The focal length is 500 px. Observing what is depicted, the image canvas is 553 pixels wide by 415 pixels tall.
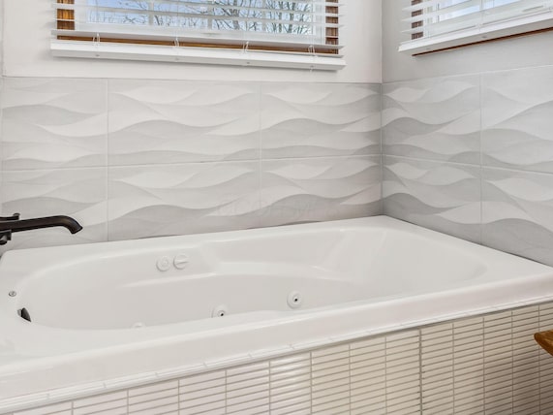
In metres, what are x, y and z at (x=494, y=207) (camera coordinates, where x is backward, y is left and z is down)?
(-1.85, -0.81, 0.00)

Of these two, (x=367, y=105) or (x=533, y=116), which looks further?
(x=367, y=105)

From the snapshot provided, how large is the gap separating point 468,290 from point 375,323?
12.4 inches

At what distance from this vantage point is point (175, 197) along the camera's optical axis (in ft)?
6.94

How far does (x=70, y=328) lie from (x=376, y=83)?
68.3 inches

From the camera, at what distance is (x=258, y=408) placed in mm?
1112

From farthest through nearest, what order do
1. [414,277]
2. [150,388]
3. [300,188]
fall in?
1. [300,188]
2. [414,277]
3. [150,388]

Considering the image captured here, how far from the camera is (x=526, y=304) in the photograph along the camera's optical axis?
4.71 ft

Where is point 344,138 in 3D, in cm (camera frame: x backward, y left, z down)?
(-239, -32, -33)

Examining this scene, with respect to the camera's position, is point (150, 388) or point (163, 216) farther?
point (163, 216)

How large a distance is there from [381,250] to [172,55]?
1.18 metres

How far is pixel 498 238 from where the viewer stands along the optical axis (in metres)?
1.84

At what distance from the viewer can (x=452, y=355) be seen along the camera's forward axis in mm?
1321

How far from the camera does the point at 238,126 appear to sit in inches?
85.7

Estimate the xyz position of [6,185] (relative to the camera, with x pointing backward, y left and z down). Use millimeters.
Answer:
(-1867, 1010, -81)

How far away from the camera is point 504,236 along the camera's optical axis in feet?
5.96

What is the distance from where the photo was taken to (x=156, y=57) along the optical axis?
199 centimetres

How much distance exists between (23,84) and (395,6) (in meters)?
1.65

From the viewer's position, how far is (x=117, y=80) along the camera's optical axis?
1979 millimetres

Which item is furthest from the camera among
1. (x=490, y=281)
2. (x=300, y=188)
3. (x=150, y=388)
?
(x=300, y=188)

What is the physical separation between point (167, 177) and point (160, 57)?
484 mm

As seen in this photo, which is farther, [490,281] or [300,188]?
[300,188]

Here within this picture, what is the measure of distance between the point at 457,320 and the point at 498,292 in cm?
19
